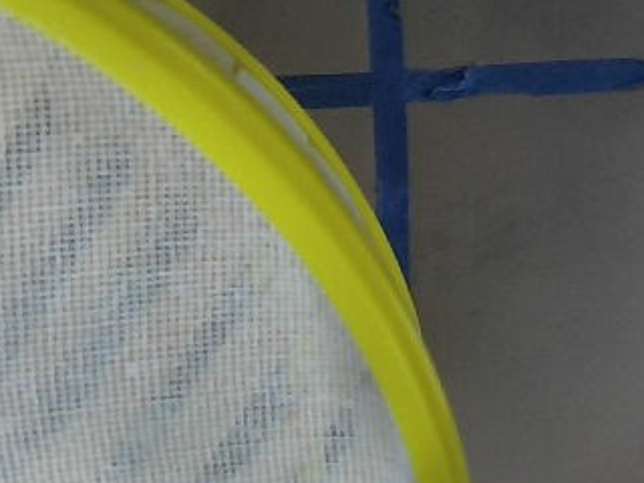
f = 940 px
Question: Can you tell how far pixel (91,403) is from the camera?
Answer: The camera is 16.5 centimetres from pixel (91,403).

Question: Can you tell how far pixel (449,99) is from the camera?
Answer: The camera is 27.4 centimetres from pixel (449,99).

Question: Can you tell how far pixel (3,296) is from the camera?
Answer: The camera is 16.0 centimetres from pixel (3,296).

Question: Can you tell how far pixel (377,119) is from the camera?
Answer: The camera is 27.5 centimetres from pixel (377,119).

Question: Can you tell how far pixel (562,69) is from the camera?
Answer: The camera is 27.3 centimetres from pixel (562,69).

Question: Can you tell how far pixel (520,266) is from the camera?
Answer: The camera is 28.7 centimetres from pixel (520,266).

